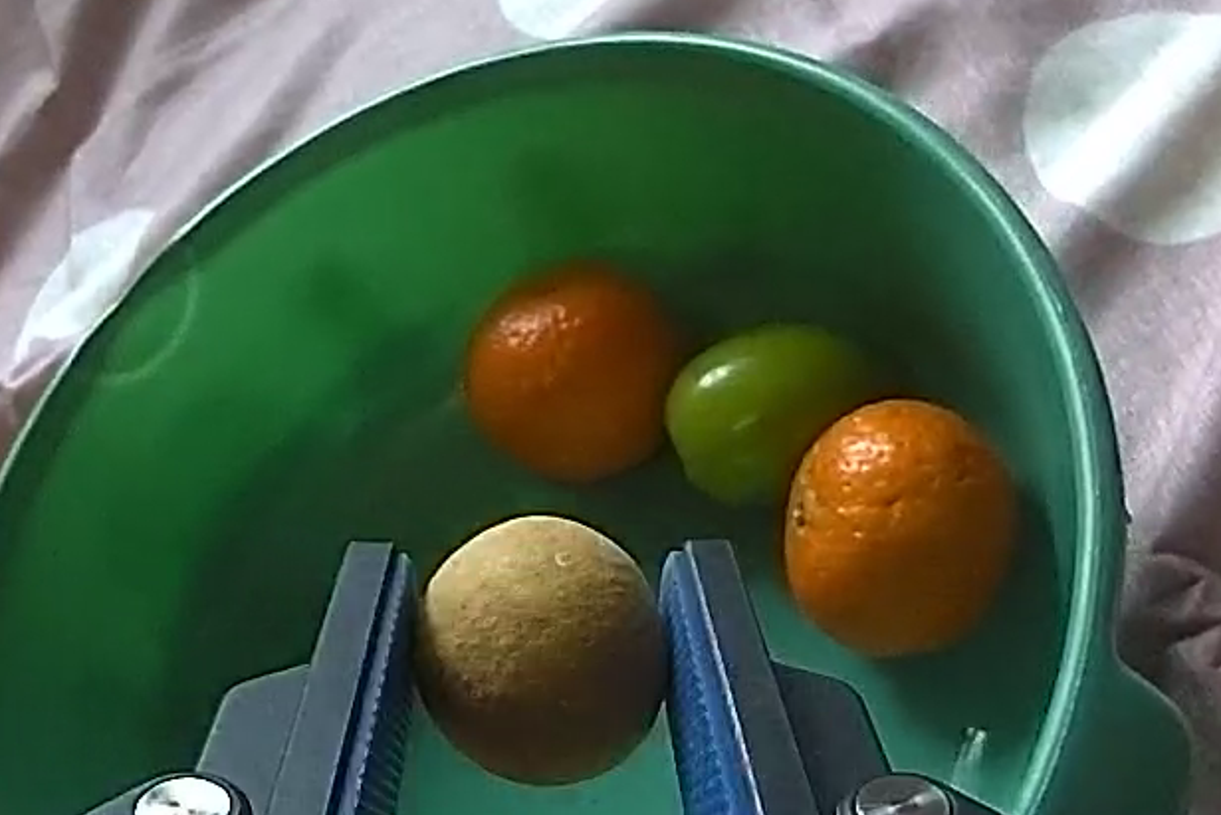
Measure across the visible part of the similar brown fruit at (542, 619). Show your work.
True size ≈ 2.7 cm
Endpoints: (542, 514), (542, 786)
Apparent size = 786 - 514 = 272 px
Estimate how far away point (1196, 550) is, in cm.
18.9
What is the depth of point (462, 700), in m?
0.11
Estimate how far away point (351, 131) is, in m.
0.25
